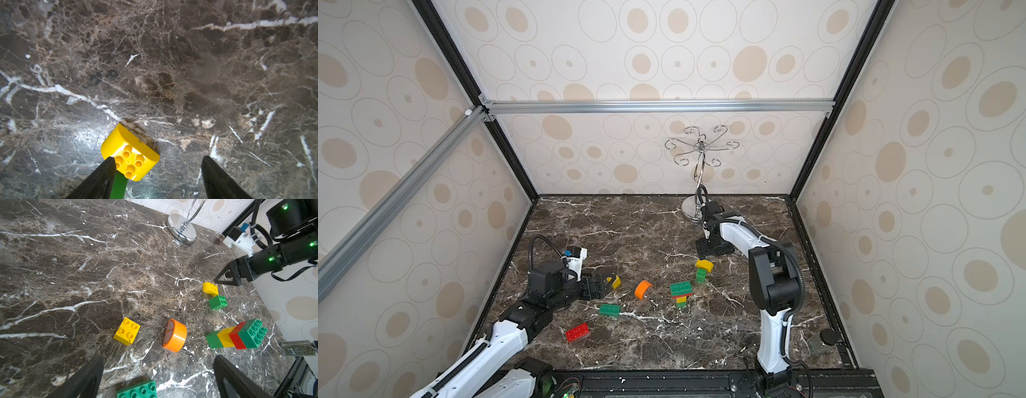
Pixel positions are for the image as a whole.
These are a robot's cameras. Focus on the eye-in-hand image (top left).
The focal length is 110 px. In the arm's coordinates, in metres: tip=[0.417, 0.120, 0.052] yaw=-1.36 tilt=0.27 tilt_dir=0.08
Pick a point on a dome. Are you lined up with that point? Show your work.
Dome: at (130, 153)
Going straight down, the gripper lands at: (157, 137)
Error right in the image ~ -0.029 m
Error up in the image ~ -0.006 m
Image right, in the arm's axes = (cos(yaw), sin(yaw)) = (cos(-1.36), sin(-1.36)) = (0.209, -0.978)
Image up, in the arm's axes = (-sin(yaw), cos(yaw)) = (0.978, 0.209)
Move = error right * image right + error up * image up = -0.029 * (0.209, -0.978) + (-0.006) * (0.978, 0.209) = (-0.012, 0.027) m
New position = tip + move = (0.417, 0.120) + (-0.012, 0.027) = (0.405, 0.147) m
Length of the move = sqrt((-0.012)**2 + 0.027**2) = 0.030 m
Lined up (within 0.02 m)? 0.030 >= 0.02, so no
